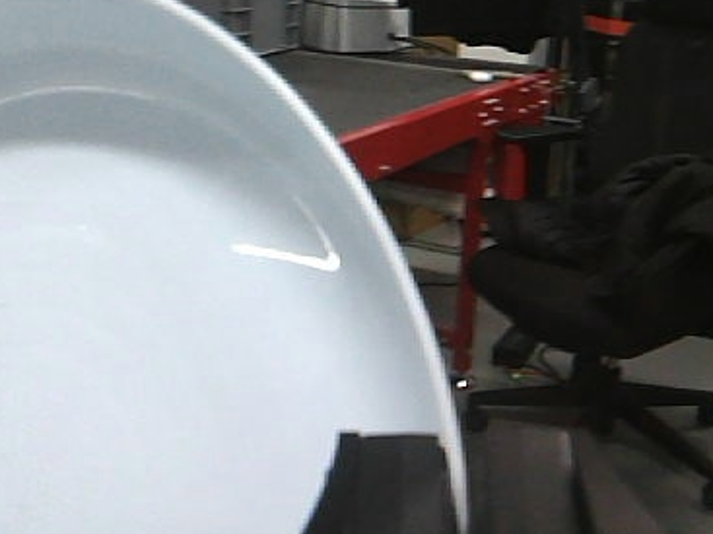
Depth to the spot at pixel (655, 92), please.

About 209.4 centimeters

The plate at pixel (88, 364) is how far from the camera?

About 17.8 centimeters

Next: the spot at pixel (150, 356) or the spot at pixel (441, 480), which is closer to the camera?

The spot at pixel (441, 480)

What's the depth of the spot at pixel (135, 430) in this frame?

About 17.2 centimeters

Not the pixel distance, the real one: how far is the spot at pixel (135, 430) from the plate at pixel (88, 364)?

About 1.6 centimeters

